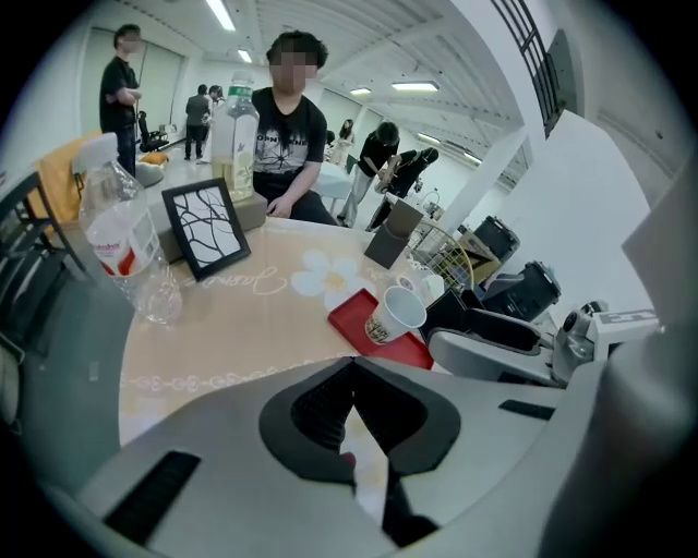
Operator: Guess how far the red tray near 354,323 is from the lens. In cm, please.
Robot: 27.8 cm
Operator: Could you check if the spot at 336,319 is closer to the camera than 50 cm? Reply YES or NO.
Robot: YES
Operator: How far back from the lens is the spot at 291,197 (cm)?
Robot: 64.4 cm
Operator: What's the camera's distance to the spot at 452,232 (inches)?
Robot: 89.0 in
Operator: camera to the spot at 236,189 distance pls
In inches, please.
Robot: 9.9 in
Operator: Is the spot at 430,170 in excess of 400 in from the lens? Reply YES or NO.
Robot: NO
